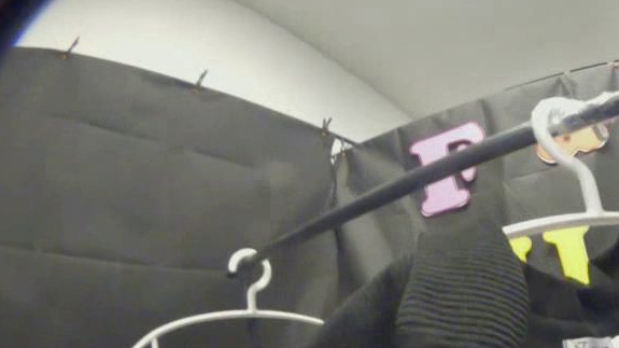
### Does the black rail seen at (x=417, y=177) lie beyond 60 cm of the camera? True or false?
false

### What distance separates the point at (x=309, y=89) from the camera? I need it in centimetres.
235.7 cm

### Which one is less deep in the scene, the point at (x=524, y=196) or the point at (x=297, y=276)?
the point at (x=524, y=196)

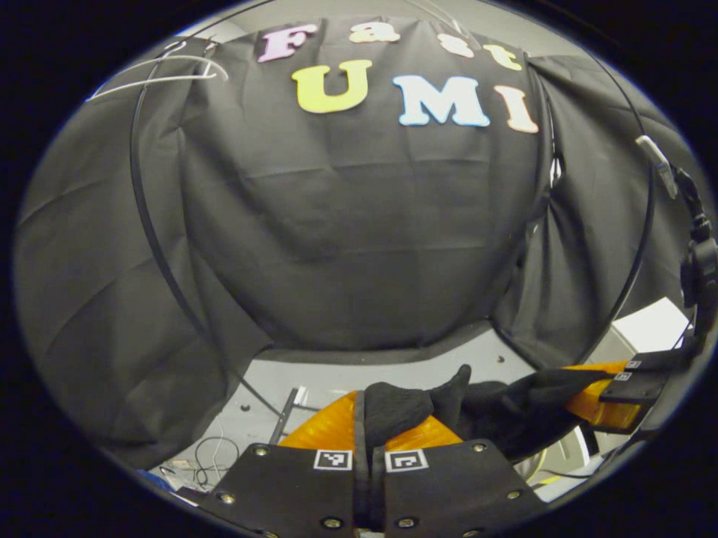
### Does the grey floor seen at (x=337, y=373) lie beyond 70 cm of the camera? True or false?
true

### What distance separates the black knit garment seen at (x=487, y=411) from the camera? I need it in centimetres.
13.5 cm

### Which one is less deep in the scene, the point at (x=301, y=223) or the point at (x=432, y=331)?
the point at (x=301, y=223)

